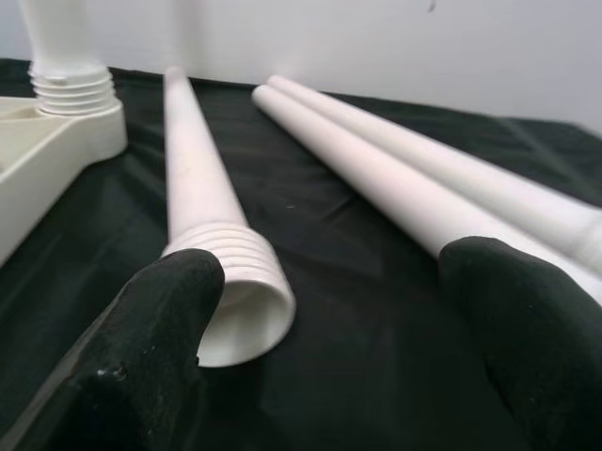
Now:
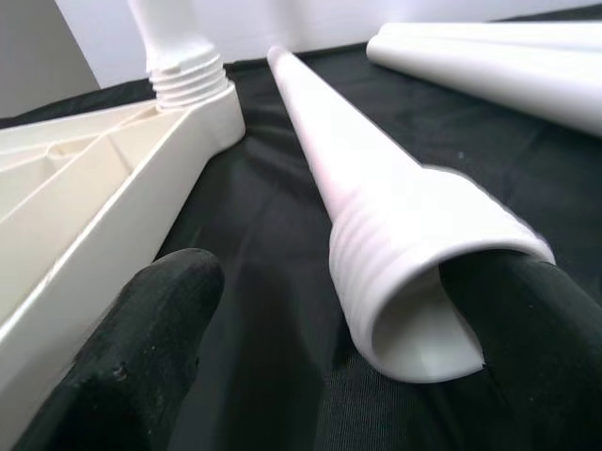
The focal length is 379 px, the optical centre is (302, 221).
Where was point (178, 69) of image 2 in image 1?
[64, 83]
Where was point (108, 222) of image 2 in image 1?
out of view
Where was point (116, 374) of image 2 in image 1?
on the gripper
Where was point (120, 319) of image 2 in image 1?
on the gripper
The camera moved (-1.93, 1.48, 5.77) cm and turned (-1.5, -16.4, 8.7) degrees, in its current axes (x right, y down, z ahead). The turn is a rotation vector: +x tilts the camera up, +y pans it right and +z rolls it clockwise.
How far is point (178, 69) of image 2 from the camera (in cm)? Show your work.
In image 1: (64, 83)
Lens distortion: small
With the camera's turn undone = (64, 83) rotated by (1.5, 16.4, -8.7) degrees = (178, 116)
Parallax in y = 116 - 69 = 47 px
Pixels from centre = 116 - 221 = -105 px
Depth = (focal length * move down - pixels from centre * move ahead) / parallax = (379 * 1.48 - (-105) * 5.77) / 47 = (560.92 - (-605.85)) / 47 = 1166.77 / 47 = 24.8 cm
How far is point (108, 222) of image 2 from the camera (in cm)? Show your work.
In image 1: out of view, so can't triangulate
Depth: about 15.1 cm
